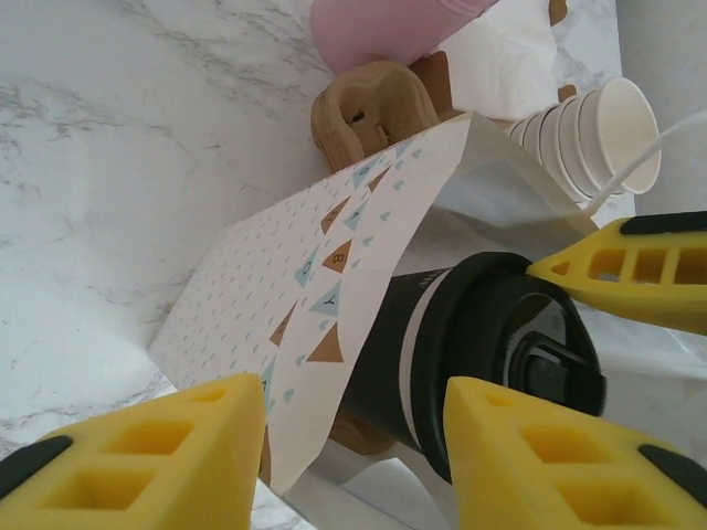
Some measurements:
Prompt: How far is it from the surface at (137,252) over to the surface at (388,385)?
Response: It comes to 24.5 cm.

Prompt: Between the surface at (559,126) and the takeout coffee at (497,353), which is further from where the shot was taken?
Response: The surface at (559,126).

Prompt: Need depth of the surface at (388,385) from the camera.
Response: I'd estimate 15.1 cm.

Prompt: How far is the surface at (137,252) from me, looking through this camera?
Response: 31.8 cm.

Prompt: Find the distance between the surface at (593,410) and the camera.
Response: The depth is 15.7 cm.

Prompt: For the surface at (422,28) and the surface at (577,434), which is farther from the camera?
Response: The surface at (422,28) is further.

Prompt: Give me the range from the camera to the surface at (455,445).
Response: Roughly 8.7 cm from the viewpoint.

